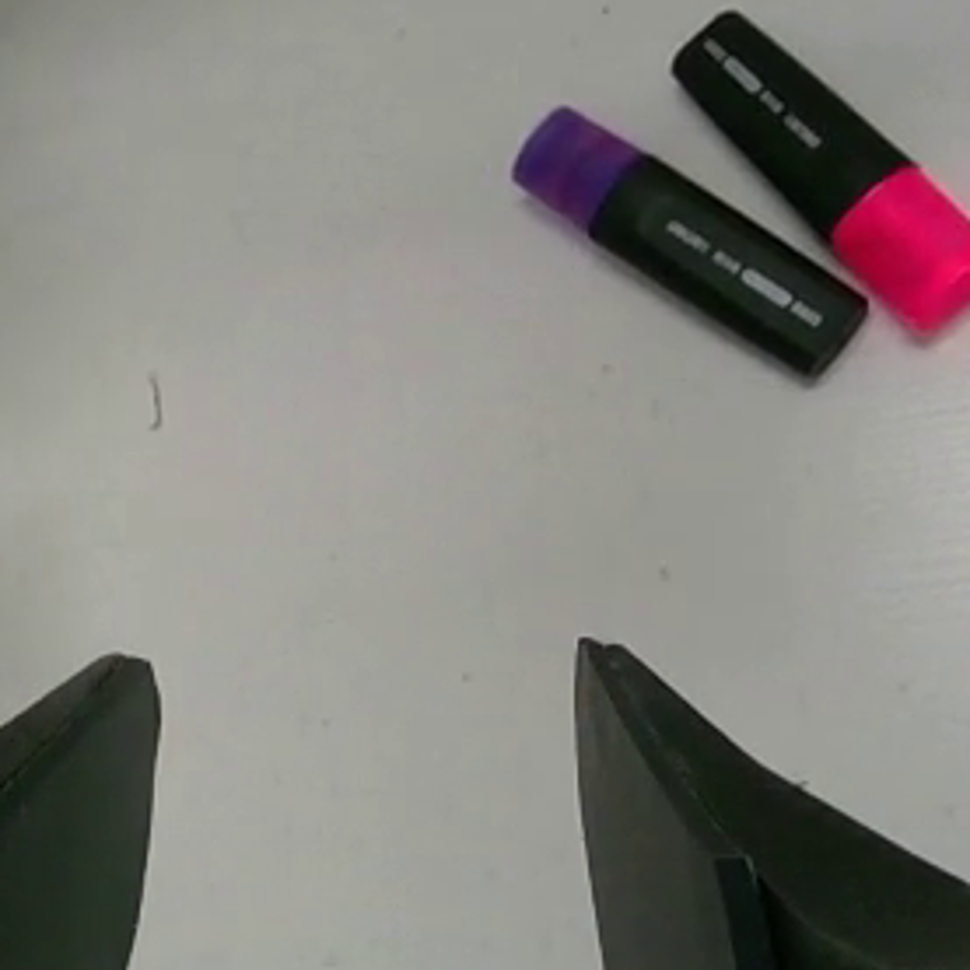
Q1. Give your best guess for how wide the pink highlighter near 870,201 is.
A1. Around 0.026 meters

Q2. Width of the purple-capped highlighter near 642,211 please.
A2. Around 0.025 meters

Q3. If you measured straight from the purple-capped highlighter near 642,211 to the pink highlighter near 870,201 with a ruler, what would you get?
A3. Around 0.057 meters

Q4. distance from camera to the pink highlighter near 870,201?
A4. Around 0.328 meters

